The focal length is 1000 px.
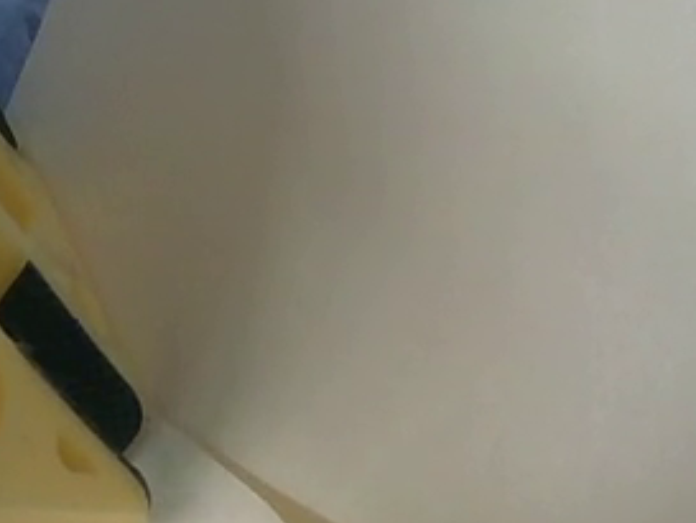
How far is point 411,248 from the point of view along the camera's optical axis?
0.314ft

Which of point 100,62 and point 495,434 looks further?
point 100,62

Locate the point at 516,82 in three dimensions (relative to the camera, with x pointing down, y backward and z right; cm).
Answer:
(-1.6, -9.3, 1.5)

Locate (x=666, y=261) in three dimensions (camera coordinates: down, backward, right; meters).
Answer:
(0.000, -0.085, 0.027)

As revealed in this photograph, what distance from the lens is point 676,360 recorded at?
0.084m

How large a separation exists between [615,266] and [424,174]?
0.80 inches

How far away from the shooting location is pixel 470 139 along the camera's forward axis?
9.4 cm

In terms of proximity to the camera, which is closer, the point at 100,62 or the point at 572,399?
the point at 572,399

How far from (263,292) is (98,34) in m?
0.039

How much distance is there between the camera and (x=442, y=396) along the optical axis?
9.3 cm

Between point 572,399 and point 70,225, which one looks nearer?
point 572,399

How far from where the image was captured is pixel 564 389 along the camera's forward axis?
88mm

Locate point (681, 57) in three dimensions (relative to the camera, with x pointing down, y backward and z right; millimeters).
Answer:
(-17, -86, 28)

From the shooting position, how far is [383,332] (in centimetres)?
9.6

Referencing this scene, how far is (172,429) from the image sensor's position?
0.346 feet

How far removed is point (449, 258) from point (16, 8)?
2.61 inches

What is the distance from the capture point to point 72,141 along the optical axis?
0.384 ft

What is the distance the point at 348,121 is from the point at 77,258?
0.119 feet

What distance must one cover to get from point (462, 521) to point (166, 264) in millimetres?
42

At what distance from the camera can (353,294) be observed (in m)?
0.098
